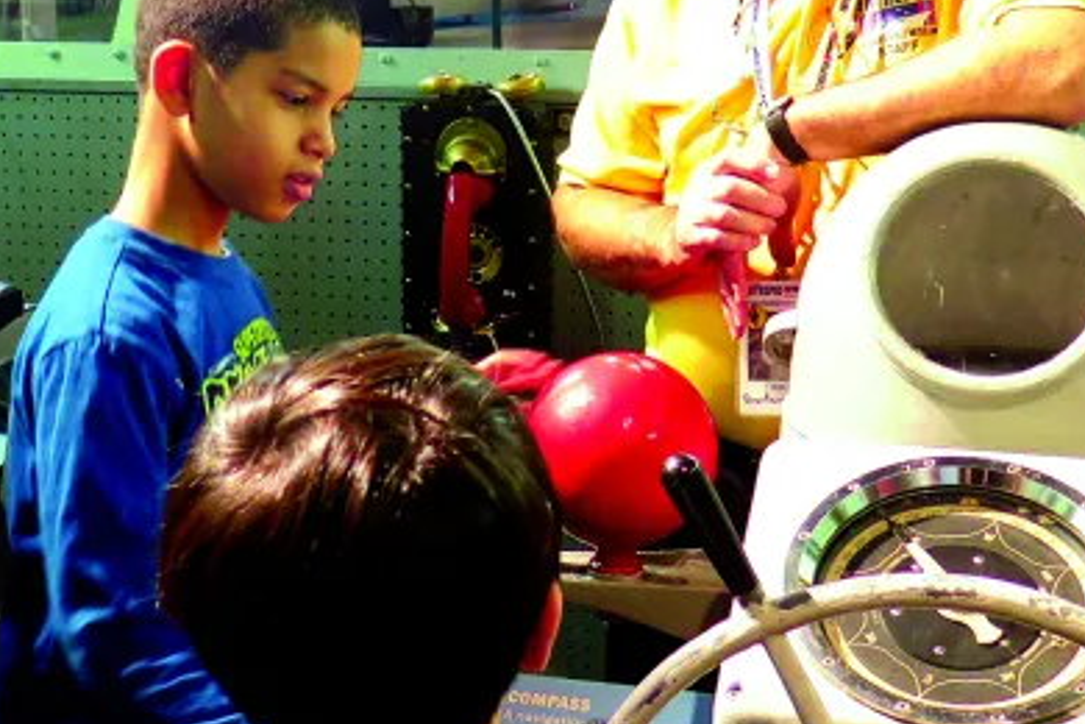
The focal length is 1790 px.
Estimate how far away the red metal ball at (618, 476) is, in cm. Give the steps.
Opposite edges: (542, 388), (682, 527)
True size ~ 18.3 cm
Size in the image = sqrt((682 - 542)**2 + (527 - 388)**2) = 197 px
Depth = focal length * true size / size in the image = 1790 * 18.3 / 197 = 166.3 cm
